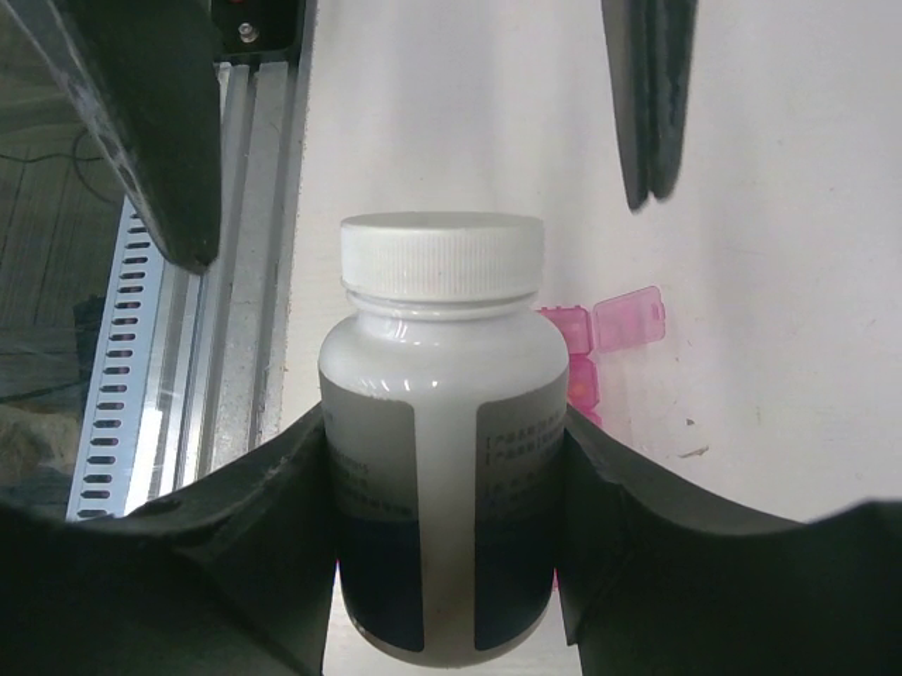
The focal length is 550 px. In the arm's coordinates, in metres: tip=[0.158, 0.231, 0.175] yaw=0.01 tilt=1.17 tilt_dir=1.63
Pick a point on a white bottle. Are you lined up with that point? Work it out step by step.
White bottle: pixel (443, 379)
Where the gripper would land if lowered vertically: (447, 406)
Error right in the image ≈ 0.006 m
Error up in the image ≈ -0.005 m (as if seen from straight overhead; perspective puts the point's pixel above the landing spot)
Image right, in the arm's axes = (cos(yaw), sin(yaw)) = (cos(0.01), sin(0.01)) = (1.000, 0.010)
Image up, in the arm's axes = (-sin(yaw), cos(yaw)) = (-0.010, 1.000)
Move = error right × image right + error up × image up = 0.006 × (1.000, 0.010) + (-0.005) × (-0.010, 1.000) = (0.006, -0.005) m
Target = tip + move = (0.158, 0.231) + (0.006, -0.005) = (0.164, 0.226) m
Length of the move = √(0.006² + (-0.005)²) = 0.008 m
Lined up (within 0.02 m)? 0.008 < 0.02, so yes
